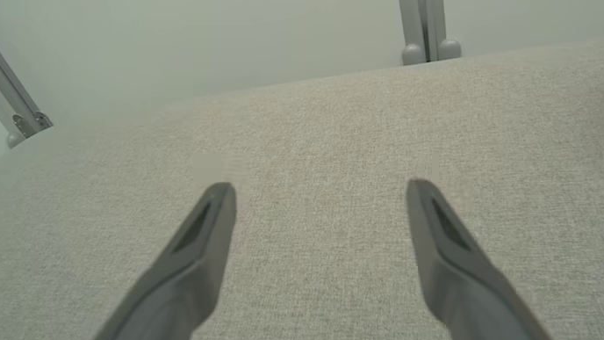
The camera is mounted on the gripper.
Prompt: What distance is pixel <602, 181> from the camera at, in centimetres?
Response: 27.6 centimetres

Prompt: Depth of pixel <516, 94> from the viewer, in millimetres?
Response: 375 millimetres

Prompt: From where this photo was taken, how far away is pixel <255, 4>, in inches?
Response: 33.6 inches

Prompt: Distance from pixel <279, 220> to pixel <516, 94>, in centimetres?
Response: 23.5 centimetres

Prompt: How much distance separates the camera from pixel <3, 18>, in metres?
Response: 0.993 metres

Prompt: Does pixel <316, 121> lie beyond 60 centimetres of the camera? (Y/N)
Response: N

